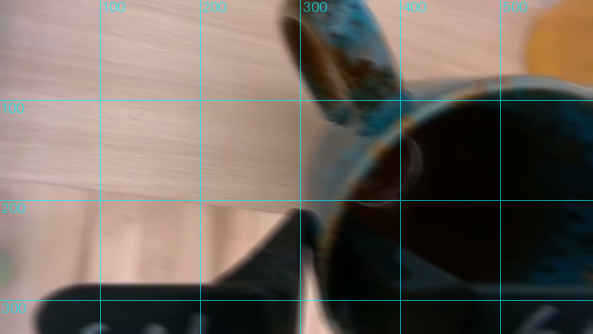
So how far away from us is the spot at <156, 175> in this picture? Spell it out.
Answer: eighteen centimetres
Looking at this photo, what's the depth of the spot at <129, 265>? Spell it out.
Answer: eighteen centimetres
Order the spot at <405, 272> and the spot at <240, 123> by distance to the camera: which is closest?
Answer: the spot at <405, 272>
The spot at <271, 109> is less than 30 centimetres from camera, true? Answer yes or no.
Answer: yes
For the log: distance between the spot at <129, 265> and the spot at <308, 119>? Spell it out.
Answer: fourteen centimetres
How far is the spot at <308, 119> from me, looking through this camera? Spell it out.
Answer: nineteen centimetres
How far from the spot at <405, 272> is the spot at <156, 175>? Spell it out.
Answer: fifteen centimetres
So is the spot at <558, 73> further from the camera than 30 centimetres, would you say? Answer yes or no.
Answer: no
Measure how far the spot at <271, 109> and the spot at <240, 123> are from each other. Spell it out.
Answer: two centimetres
